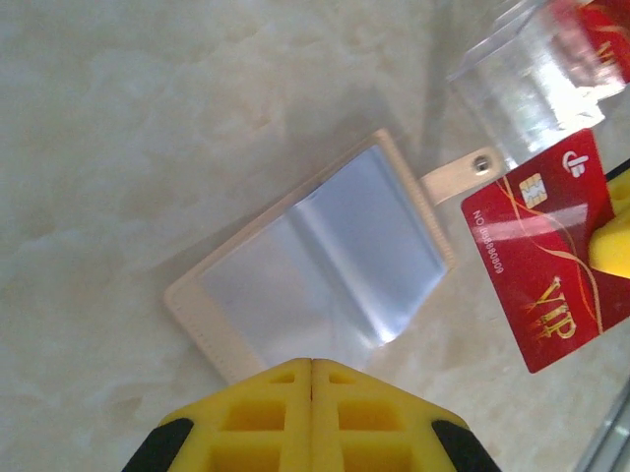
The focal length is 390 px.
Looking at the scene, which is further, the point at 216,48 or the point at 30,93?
the point at 216,48

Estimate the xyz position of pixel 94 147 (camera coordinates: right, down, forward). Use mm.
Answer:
(-89, -39, 161)

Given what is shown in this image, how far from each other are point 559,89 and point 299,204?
25.0 cm

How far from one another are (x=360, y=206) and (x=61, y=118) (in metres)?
0.15

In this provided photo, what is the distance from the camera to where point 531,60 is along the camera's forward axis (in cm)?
30.2

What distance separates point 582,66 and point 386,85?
16.6 centimetres

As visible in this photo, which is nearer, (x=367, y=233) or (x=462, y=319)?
(x=367, y=233)

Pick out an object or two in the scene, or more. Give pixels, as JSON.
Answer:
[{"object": "clear plastic case", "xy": [527, 84]}]

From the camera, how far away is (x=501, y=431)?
0.901 ft

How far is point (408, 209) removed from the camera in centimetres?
23.5

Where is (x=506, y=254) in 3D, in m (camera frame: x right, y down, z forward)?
(0.073, 0.005, 0.141)

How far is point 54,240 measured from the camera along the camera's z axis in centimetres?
15.1

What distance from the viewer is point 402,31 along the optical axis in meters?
0.26

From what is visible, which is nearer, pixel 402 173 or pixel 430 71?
pixel 402 173

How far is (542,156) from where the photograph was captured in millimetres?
133

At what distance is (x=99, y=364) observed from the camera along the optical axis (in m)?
0.16

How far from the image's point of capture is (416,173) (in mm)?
252

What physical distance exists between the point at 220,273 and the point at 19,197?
0.277ft
